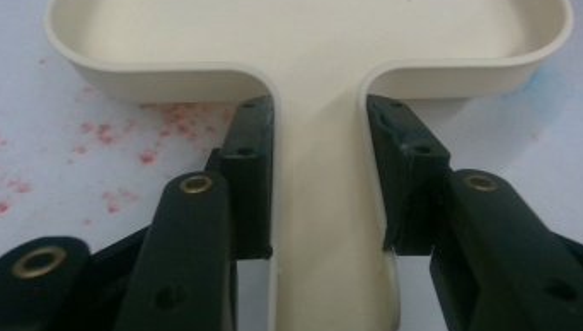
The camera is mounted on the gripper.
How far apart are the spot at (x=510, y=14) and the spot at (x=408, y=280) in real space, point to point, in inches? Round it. Somewhere around 4 inches.
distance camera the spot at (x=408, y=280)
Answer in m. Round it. It's about 0.13 metres away.
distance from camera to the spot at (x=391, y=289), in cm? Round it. 9 centimetres.
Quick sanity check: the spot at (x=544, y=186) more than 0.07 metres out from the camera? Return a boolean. True
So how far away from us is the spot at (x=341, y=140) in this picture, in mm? Approximately 108 millimetres.
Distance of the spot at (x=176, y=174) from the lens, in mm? It's 141 millimetres away.
